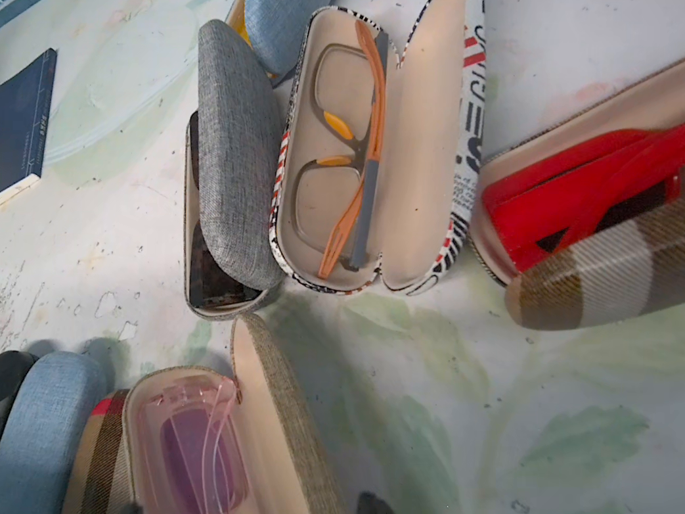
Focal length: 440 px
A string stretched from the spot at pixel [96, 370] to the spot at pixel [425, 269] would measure 21.0 cm.
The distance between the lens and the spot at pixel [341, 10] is 26.9 cm.
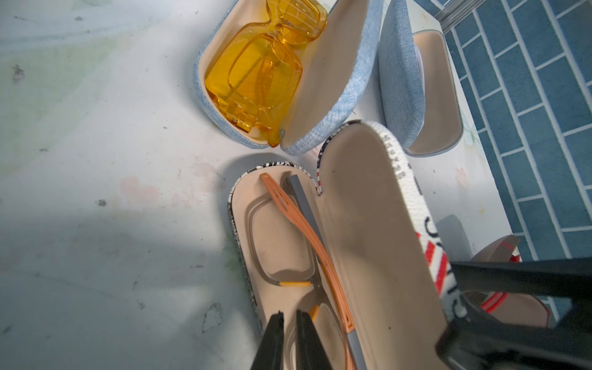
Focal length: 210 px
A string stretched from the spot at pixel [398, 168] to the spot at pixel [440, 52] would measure 26.1 cm.
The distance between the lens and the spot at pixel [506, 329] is 7.2 cm.
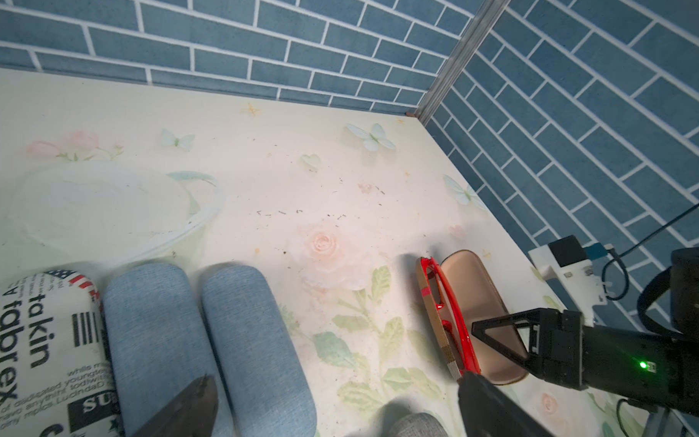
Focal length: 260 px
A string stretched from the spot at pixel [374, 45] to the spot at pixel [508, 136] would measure 35.3 cm.
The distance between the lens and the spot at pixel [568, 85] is 52.2 cm.
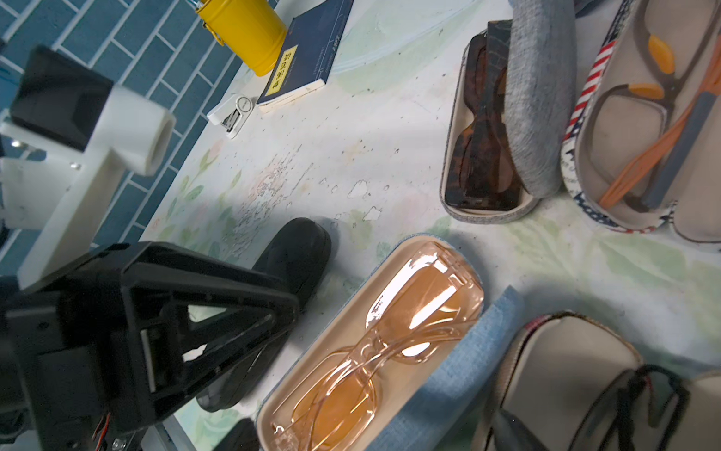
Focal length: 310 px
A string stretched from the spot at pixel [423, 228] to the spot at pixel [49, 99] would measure 20.0 cm.
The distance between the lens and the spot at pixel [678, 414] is 10.6 cm.
